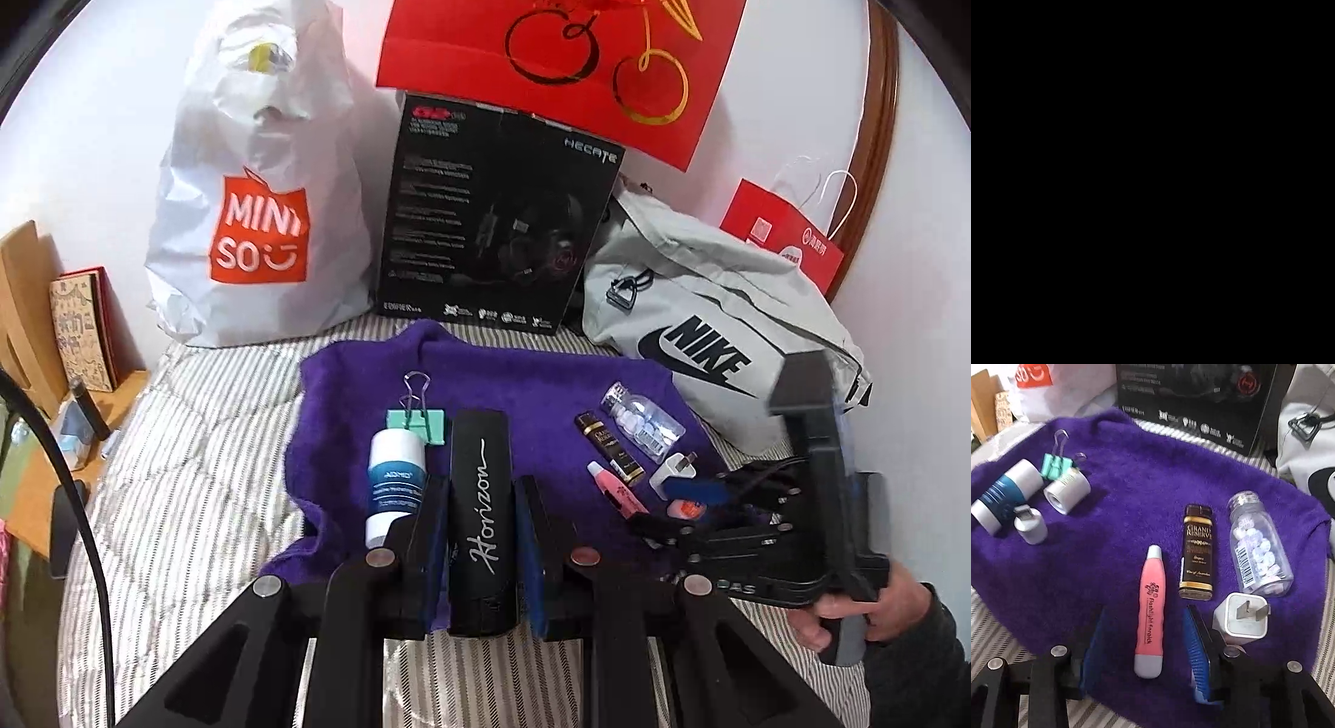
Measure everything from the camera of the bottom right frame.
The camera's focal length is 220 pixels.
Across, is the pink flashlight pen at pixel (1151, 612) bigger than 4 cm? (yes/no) no
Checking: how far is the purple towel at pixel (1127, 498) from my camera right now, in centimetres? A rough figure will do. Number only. 19
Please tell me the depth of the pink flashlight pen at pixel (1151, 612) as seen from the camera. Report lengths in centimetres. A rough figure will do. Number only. 13
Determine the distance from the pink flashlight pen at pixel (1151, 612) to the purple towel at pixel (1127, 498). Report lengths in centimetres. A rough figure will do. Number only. 11
